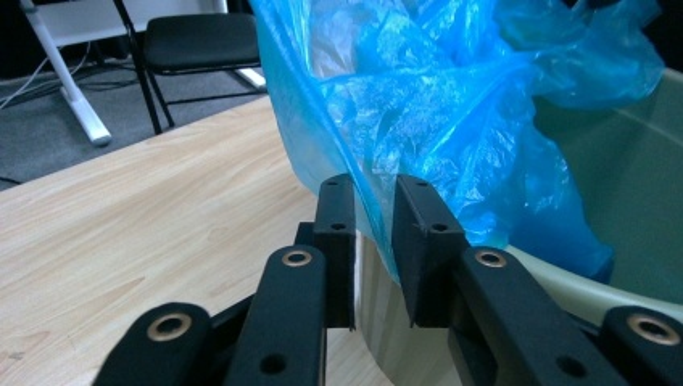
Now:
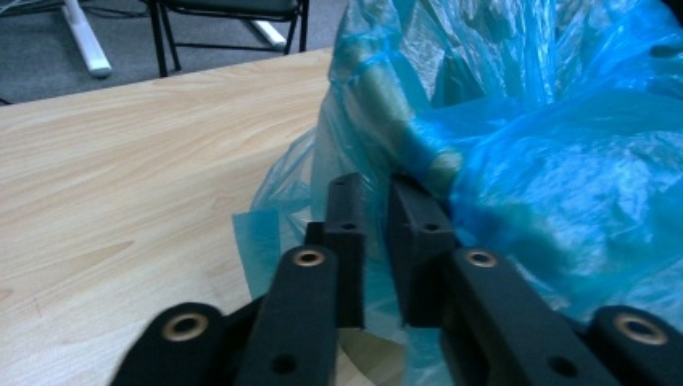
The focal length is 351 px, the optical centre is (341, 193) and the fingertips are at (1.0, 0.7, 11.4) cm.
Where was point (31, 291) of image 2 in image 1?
[64, 330]
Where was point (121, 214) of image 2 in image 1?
[132, 256]
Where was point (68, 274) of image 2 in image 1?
[93, 312]
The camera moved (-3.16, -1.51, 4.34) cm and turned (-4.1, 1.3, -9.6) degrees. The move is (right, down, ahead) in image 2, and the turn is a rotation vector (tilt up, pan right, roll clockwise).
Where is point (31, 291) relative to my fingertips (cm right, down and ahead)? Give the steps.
Match in image 1: (64, 330)
Lens distortion: small
Corrected for the turn = (64, 330) rotated by (4.1, -1.3, 9.6) degrees = (40, 256)
Parallax in y = 256 − 291 = -35 px
Pixels from centre = 256 − 193 = 63 px
Depth = (focal length × move down − pixels from centre × move ahead) / parallax = (351 × (-1.51) − 63 × 4.34) / (-35) = (-530.01 − 273.42) / (-35) = -803.43 / (-35) = 23.0 cm
Right of the camera ≈ -20.6 cm
Down from the camera ≈ 6.5 cm
Offset = (right, down, depth) − fingertips = (-20.6, 6.5, 23.0) − (1.0, 0.7, 11.4) = (-21.6, 5.8, 11.6) cm
Is that point where the fingertips would close? no
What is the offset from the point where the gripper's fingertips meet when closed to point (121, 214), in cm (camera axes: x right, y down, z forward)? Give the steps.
Match in image 1: (132, 256)
Lens distortion: small
Corrected for the turn = (132, 256) rotated by (4.1, -1.3, 9.6) degrees = (117, 195)
Parallax in y = 195 − 214 = -19 px
Pixels from centre = 195 − 193 = 2 px
Depth = (focal length × move down − pixels from centre × move ahead) / parallax = (351 × (-1.51) − 2 × 4.34) / (-19) = (-530.01 − 8.68) / (-19) = -538.69 / (-19) = 28.4 cm
Right of the camera ≈ -18.0 cm
Down from the camera ≈ 1.7 cm
Offset = (right, down, depth) − fingertips = (-18.0, 1.7, 28.4) − (1.0, 0.7, 11.4) = (-19.0, 1.0, 17.0) cm
Is that point where the fingertips would close? no
